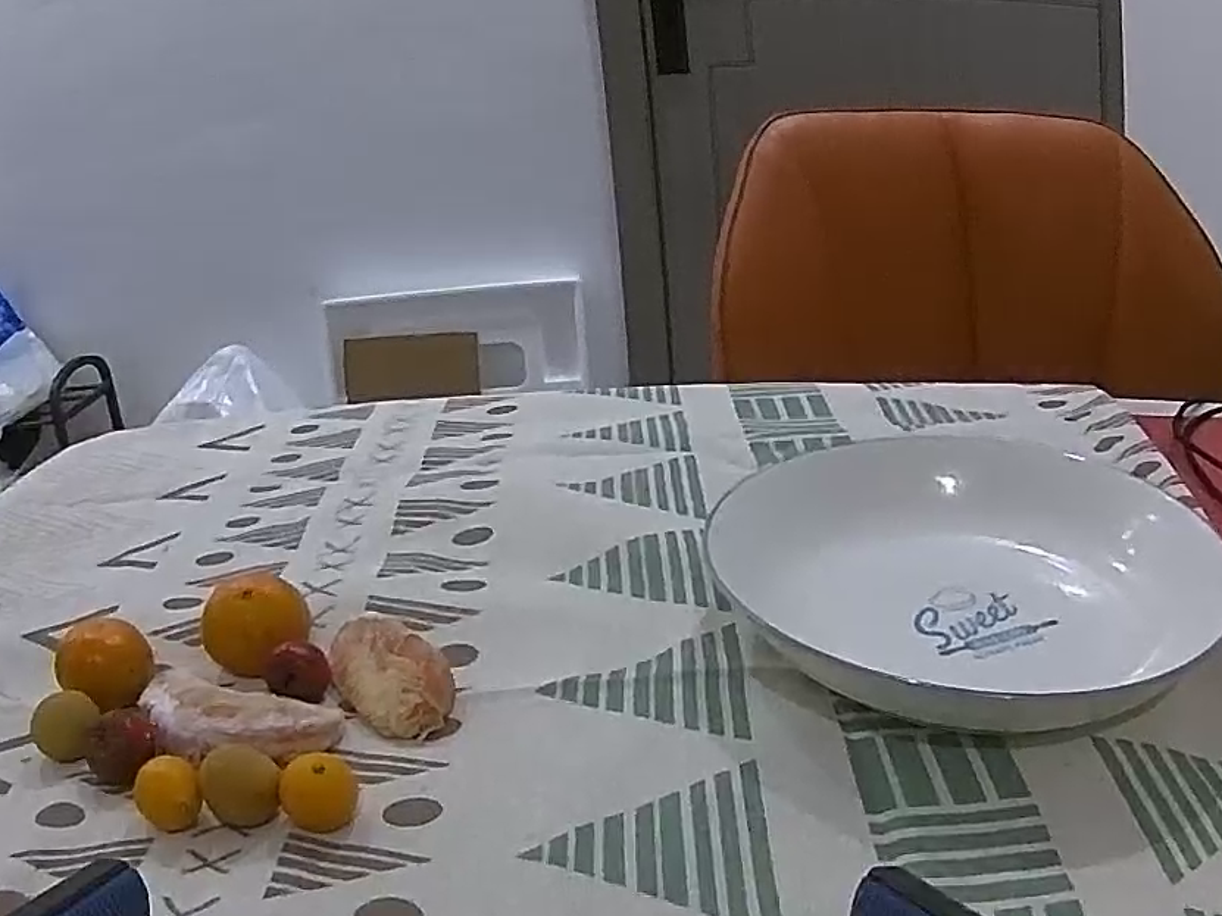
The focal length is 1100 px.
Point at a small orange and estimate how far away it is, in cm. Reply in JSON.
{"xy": [253, 610], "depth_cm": 41.0}
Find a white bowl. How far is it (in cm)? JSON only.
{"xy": [988, 584], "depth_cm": 40.5}
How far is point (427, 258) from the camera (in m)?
1.83
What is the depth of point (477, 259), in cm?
181.7
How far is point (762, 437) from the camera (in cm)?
55.9
